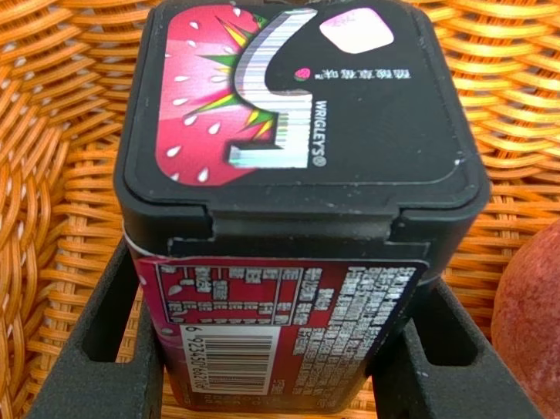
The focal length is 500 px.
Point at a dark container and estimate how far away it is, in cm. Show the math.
Position in the image: (301, 182)
Opposite edges: (118, 197), (484, 205)
Size in the image = sqrt((484 - 118)^2 + (205 - 197)^2) = 366 px
Actual size ≈ 4.5 cm
Distance from the camera = focal length * actual size / size in the image = 500 * 4.5 / 366 = 6.1 cm
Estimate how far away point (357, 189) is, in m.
0.062
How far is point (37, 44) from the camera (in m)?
0.132
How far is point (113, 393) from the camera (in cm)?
8.0
